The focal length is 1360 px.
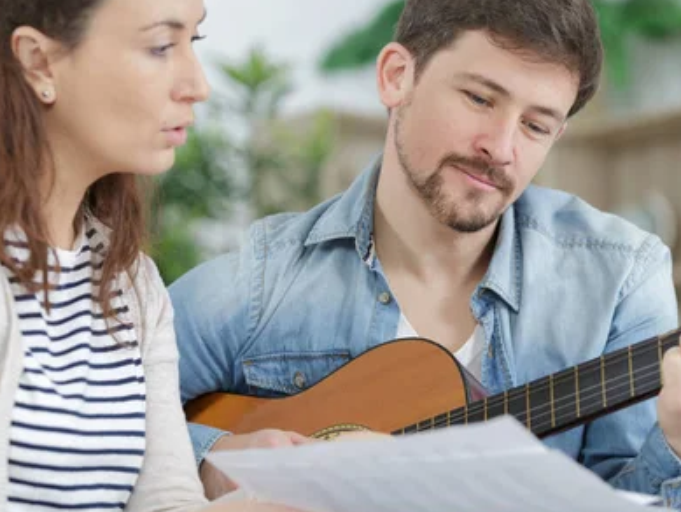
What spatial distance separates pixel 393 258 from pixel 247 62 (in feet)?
6.81

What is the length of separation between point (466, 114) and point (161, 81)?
64 centimetres

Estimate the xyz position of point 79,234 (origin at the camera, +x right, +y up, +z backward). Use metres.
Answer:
(-0.28, 0.02, -1.47)

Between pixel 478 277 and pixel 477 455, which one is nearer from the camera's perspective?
pixel 477 455

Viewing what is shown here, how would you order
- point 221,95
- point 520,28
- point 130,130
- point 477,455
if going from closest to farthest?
point 477,455 → point 130,130 → point 520,28 → point 221,95

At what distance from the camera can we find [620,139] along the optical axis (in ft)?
14.6

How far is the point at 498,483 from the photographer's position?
1.09 metres

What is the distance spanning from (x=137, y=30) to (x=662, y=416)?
0.69 metres

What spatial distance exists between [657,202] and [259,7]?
1.39 metres

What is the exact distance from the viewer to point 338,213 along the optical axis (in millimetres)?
2018

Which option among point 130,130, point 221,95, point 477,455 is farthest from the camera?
point 221,95

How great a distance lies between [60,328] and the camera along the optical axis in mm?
1369

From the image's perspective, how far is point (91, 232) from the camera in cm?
149

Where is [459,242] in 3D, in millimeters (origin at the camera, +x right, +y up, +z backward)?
(170, 19, -1949)

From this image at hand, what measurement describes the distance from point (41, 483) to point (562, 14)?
3.18 ft

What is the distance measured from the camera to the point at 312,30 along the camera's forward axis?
4481 mm

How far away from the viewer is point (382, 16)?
440 centimetres

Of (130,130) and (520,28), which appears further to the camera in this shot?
(520,28)

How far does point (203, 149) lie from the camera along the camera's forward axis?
12.2ft

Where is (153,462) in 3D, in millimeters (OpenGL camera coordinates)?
(-203, -223, -1469)

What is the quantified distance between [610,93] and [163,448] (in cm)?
339

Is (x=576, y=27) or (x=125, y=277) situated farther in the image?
(x=576, y=27)

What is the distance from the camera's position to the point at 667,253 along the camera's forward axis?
6.25 feet
